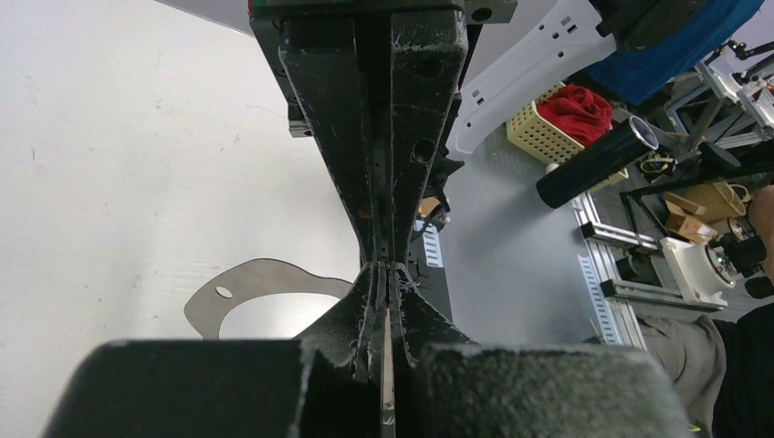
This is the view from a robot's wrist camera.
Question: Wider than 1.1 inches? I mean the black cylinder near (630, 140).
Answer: Yes

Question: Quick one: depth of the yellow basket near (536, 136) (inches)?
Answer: 31.7

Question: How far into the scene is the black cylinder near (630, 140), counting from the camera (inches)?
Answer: 26.0

